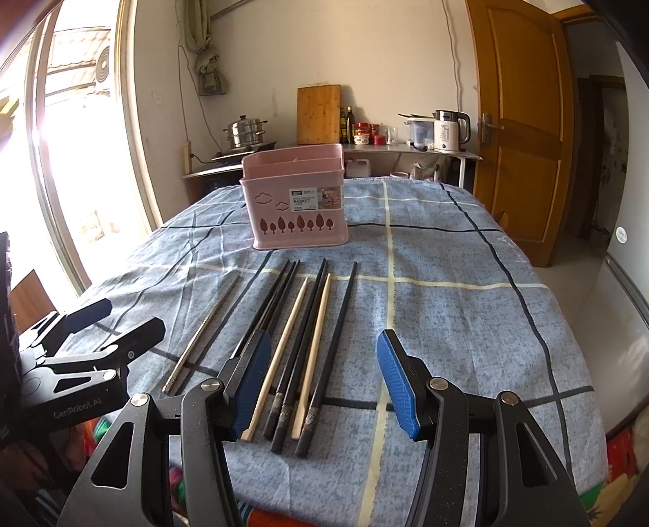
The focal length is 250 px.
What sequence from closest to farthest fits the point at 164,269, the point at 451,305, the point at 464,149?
the point at 451,305 < the point at 164,269 < the point at 464,149

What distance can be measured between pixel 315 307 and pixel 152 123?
5.337 ft

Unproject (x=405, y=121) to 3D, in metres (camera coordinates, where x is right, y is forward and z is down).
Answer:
(0.501, 1.318, -0.884)

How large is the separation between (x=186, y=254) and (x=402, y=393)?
416 millimetres

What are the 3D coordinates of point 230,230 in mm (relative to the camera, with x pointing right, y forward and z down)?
(-177, 449, -63)

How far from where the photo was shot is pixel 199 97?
140.0 cm

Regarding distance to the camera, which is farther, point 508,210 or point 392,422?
point 508,210

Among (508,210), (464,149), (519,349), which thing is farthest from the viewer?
(508,210)

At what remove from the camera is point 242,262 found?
0.34 metres

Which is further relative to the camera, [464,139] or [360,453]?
[464,139]

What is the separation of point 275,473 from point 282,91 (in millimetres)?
1969

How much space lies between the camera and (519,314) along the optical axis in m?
0.21

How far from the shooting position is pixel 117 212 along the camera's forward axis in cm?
234.4

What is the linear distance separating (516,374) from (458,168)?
158.5 centimetres

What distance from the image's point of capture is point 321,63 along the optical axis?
1333mm

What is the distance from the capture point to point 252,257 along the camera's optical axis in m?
0.35

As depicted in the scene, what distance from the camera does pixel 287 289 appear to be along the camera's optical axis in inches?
11.26

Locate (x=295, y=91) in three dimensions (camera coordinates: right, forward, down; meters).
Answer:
(-0.205, 1.479, -1.231)

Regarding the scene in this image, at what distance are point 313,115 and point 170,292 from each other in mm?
1615

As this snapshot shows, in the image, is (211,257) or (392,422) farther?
(211,257)

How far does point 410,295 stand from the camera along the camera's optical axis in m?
0.26

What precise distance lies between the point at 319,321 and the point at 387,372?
14.4 cm

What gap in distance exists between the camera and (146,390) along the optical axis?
16.8 centimetres
